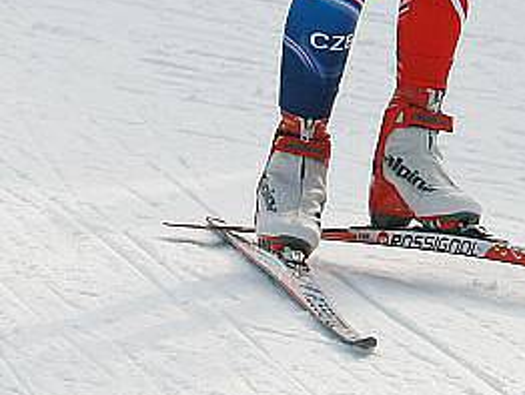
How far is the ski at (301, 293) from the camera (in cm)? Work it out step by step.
Opposite edges: (219, 221), (372, 351)
Actual span ≈ 32.7 cm
Span in pixels = sqrt((372 - 219)^2 + (351 - 221)^2) = 201 px
Focal length ≈ 5560 px
Depth = focal length * actual span / span in pixels = 5560 * 32.7 / 201 = 904.5 cm
